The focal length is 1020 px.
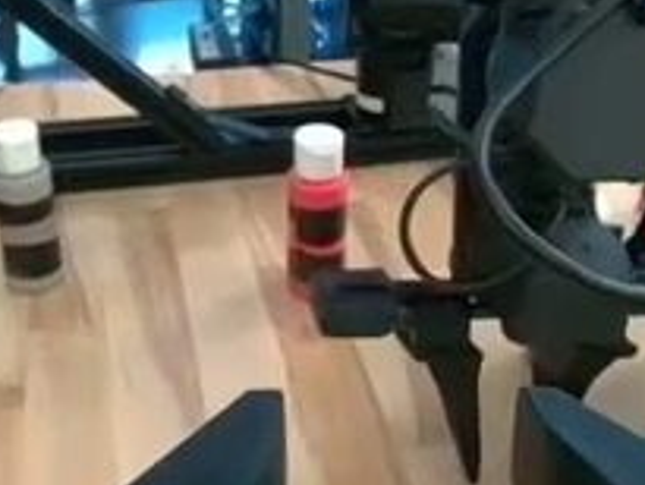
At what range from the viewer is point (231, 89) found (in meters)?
0.824

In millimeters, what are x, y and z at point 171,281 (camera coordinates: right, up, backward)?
(-90, -23, -610)

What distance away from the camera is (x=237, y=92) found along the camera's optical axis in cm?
82.4

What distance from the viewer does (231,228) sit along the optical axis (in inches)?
26.08

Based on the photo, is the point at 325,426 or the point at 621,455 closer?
the point at 621,455

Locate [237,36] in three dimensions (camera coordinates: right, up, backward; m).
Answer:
(-0.218, 0.531, -2.651)

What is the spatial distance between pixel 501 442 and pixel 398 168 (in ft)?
0.910

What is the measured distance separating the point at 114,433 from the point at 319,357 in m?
0.117

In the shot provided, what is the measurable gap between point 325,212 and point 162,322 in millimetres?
111

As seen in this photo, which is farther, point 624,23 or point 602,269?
point 602,269

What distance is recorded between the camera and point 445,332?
0.441 m

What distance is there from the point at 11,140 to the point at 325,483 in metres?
0.249

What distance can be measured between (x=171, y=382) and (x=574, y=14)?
281 millimetres

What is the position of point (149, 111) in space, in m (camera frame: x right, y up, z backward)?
(-0.114, 0.086, -0.677)

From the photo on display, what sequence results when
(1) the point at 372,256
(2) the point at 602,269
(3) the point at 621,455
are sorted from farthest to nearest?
1. (1) the point at 372,256
2. (2) the point at 602,269
3. (3) the point at 621,455

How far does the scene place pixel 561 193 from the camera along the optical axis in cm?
41.6

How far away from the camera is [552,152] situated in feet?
1.151

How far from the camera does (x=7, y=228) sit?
57.4 centimetres

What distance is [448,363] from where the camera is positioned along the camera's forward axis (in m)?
0.444

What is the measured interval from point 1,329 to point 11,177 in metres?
0.084

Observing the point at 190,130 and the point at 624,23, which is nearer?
the point at 624,23

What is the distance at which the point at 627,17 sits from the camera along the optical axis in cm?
35.5

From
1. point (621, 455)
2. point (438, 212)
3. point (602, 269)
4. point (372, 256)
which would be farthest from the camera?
point (438, 212)
